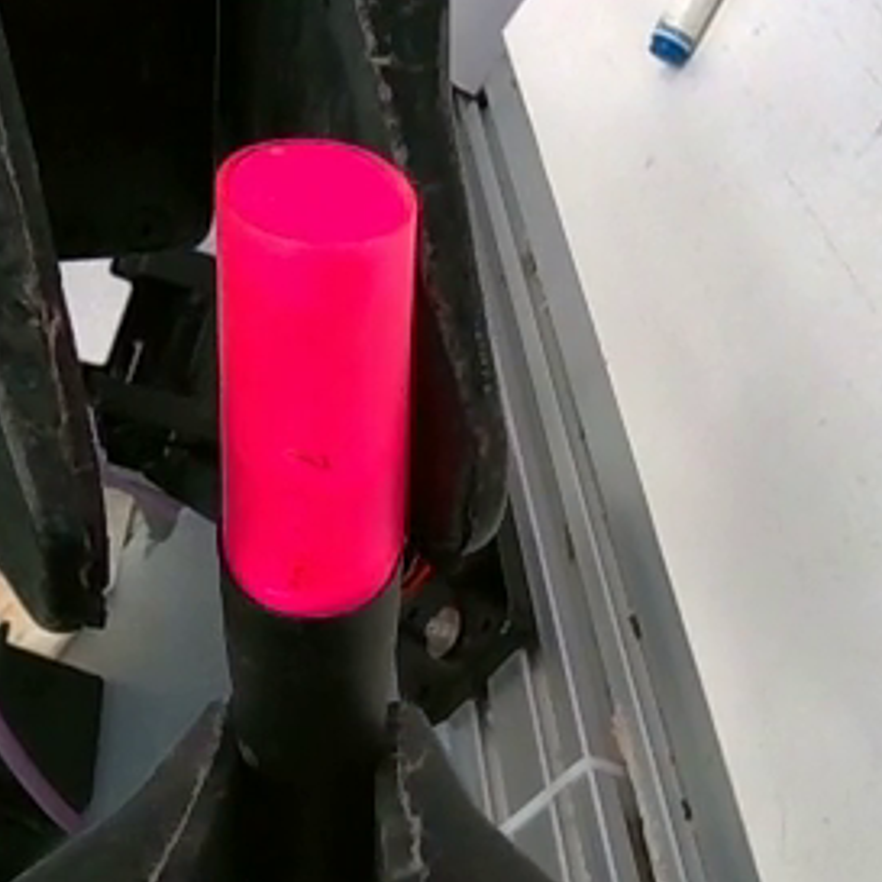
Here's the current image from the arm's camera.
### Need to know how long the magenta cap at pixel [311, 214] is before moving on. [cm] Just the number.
3.9

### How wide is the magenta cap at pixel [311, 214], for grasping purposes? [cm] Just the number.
1.5

